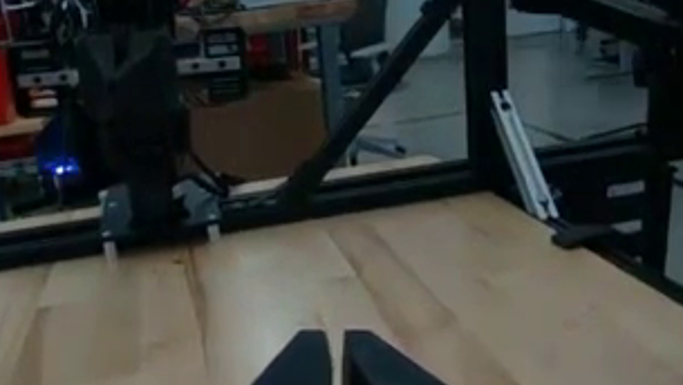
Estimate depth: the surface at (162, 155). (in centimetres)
~73.2 centimetres
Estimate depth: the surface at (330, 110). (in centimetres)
~275.4 centimetres
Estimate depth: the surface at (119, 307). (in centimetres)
~60.8 centimetres
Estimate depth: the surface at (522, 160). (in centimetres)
~77.2 centimetres
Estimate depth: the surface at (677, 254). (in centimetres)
~283.9 centimetres
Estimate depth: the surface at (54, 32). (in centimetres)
~57.5 centimetres
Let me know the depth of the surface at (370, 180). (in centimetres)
~84.4 centimetres
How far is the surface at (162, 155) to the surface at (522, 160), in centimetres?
~37.1 centimetres
